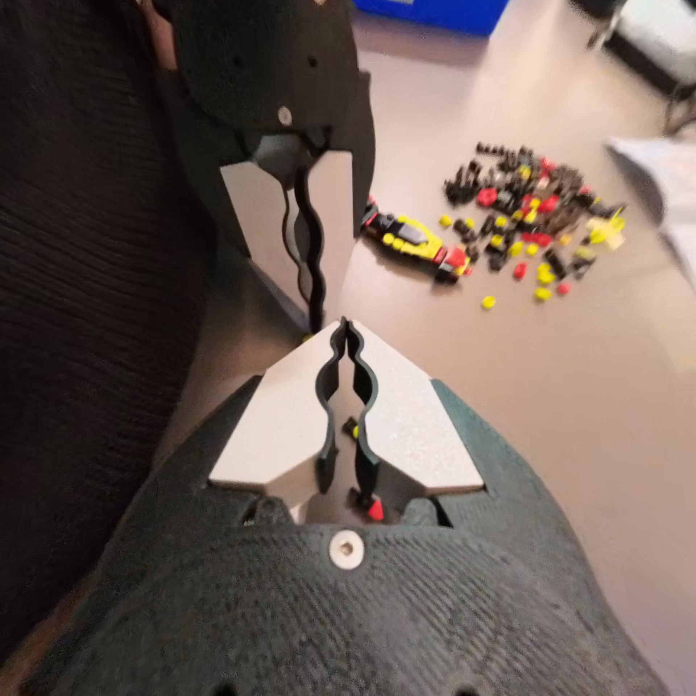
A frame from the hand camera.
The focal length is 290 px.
farther one between point <399, 130> and the blue box seen at <433, 11>	blue box seen at <433, 11>
camera range to point <496, 335> (inches)	8.5
point <460, 273> / the blue box seen at <433, 11> distance (inches)	15.2
deeper of point <524, 249> and point <460, 273>	point <524, 249>
farthest of point <148, 392> and point <414, 328>	point <414, 328>
point <165, 138> z distance from camera (inches)	6.4
